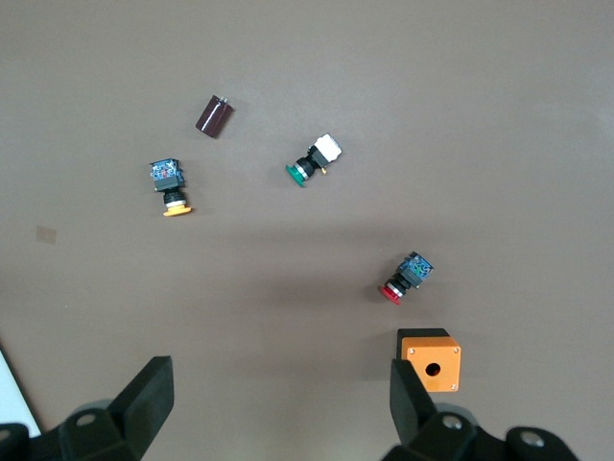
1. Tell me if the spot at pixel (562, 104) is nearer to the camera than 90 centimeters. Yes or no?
Yes.
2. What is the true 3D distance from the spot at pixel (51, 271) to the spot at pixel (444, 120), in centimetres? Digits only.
63.7
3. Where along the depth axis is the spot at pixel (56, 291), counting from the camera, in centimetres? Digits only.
57.8
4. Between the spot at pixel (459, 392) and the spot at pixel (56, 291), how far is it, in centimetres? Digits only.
66.9
